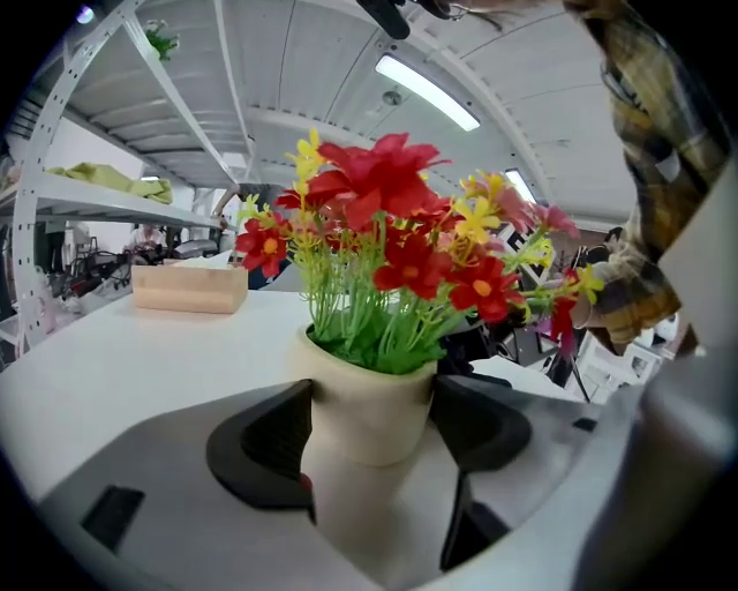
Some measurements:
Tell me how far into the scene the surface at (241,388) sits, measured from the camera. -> 13.3cm
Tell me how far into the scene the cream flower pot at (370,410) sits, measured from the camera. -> 7.0cm
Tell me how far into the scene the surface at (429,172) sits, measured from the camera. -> 304.4cm
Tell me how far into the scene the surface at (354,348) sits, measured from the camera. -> 8.6cm
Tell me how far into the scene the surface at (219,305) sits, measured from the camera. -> 25.4cm
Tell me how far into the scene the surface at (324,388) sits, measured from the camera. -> 7.5cm
